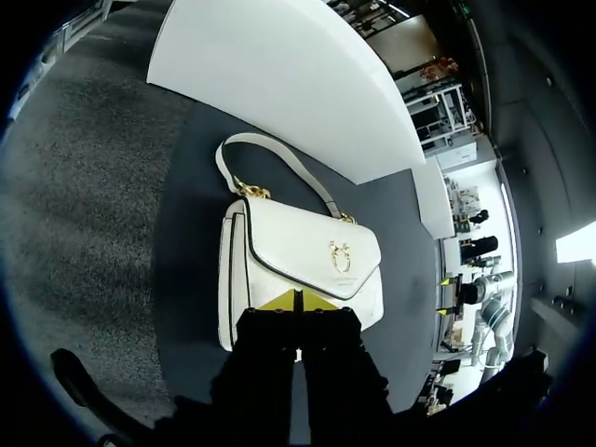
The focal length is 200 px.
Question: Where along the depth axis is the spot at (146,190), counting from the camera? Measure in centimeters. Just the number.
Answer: 13.2

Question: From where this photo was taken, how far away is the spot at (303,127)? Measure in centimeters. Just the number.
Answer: 22.3

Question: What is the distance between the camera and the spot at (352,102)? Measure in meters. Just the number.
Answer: 0.178

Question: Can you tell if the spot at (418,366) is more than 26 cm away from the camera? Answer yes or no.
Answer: Yes.

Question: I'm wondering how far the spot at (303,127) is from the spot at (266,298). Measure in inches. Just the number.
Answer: 7.7

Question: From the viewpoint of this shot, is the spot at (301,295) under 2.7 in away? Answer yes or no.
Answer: No.

